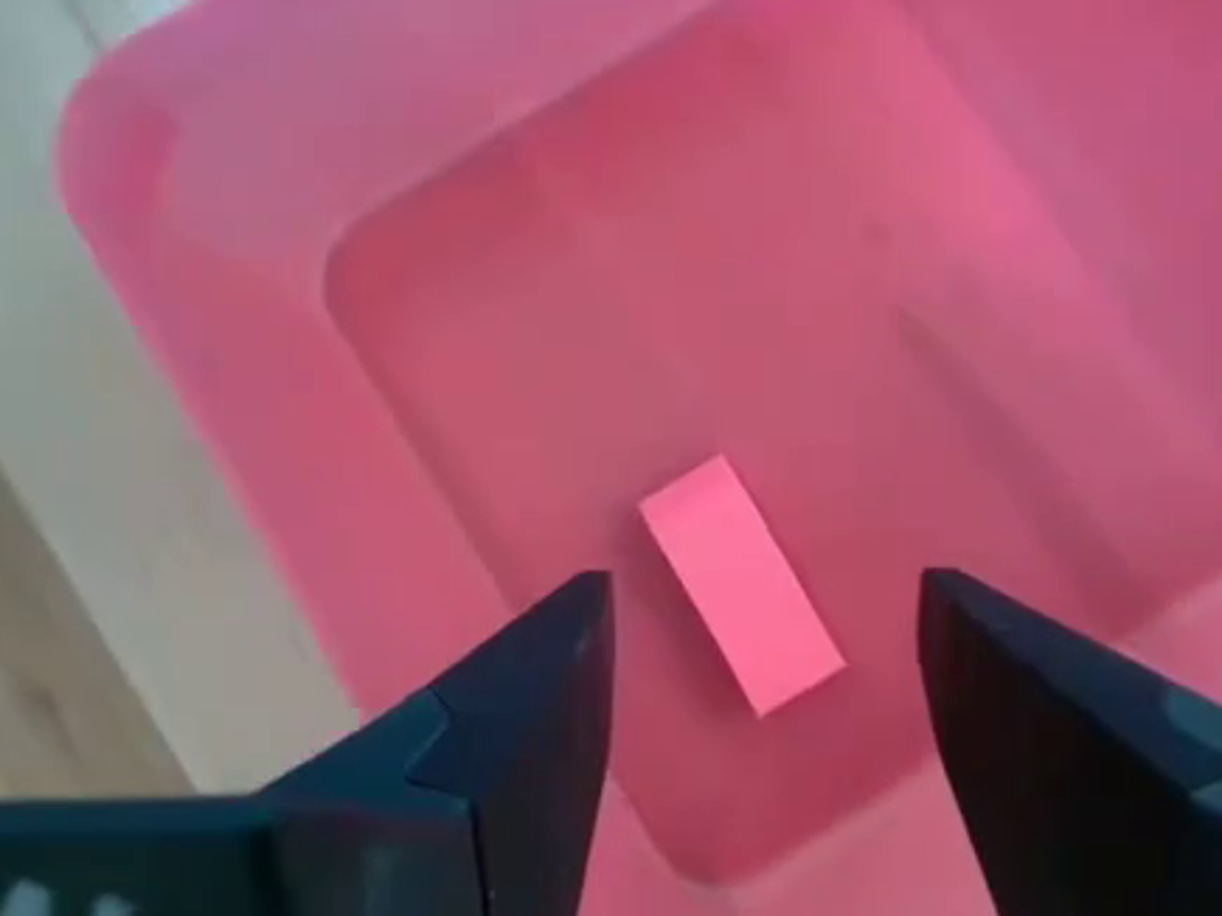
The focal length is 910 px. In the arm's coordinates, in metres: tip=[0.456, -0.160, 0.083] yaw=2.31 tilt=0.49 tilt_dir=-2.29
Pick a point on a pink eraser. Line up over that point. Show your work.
Pink eraser: at (703, 515)
Going straight down, the gripper lands at: (766, 589)
Error right in the image: about -0.012 m
Error up in the image: about 0.015 m
Image right, in the arm's axes = (cos(yaw), sin(yaw)) = (cos(2.31), sin(2.31)) = (-0.674, 0.739)
Image up, in the arm's axes = (-sin(yaw), cos(yaw)) = (-0.739, -0.674)
Move = error right * image right + error up * image up = -0.012 * (-0.674, 0.739) + 0.015 * (-0.739, -0.674) = (-0.003, -0.019) m
Target = tip + move = (0.456, -0.160) + (-0.003, -0.019) = (0.453, -0.179) m
Length of the move = sqrt((-0.003)^2 + (-0.019)^2) = 0.019 m
Lined up already (within 0.02 m)? 0.019 < 0.02, so yes
